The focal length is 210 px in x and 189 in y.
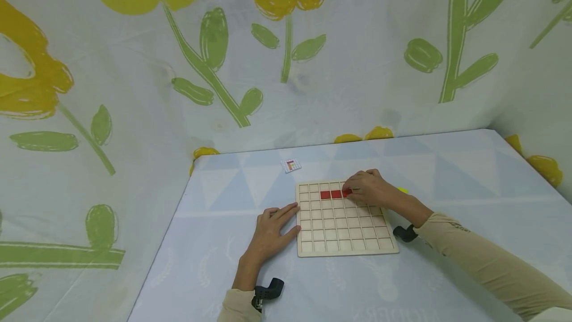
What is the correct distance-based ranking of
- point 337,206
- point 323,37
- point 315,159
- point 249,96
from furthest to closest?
point 315,159 → point 249,96 → point 337,206 → point 323,37

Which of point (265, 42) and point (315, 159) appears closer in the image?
point (265, 42)

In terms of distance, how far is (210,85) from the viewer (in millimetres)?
576

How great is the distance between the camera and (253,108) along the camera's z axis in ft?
2.08

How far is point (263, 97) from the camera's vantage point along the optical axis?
1.990 ft

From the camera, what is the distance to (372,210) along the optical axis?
1.723 feet

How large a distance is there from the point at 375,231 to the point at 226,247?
370mm

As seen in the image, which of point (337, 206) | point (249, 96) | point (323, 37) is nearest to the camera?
point (323, 37)

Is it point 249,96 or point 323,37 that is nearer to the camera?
point 323,37

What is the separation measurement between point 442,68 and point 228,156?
69.4cm

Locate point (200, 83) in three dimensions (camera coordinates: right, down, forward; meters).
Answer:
(-0.238, -0.232, 0.570)

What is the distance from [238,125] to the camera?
677mm

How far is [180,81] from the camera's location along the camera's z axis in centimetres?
56.8

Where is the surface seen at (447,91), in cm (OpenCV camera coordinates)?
(44.1, -21.1, 57.7)

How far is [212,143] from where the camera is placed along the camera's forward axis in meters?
0.74

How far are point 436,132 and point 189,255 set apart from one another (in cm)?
82.3

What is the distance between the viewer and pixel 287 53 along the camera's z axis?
514mm

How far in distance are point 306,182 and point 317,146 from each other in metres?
0.18

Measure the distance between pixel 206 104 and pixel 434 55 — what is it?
0.61m

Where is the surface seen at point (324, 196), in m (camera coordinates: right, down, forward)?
(0.102, 0.109, 0.578)

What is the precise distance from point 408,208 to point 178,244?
1.851 feet

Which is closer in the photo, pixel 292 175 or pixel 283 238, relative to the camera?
pixel 283 238

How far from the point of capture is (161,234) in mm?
572
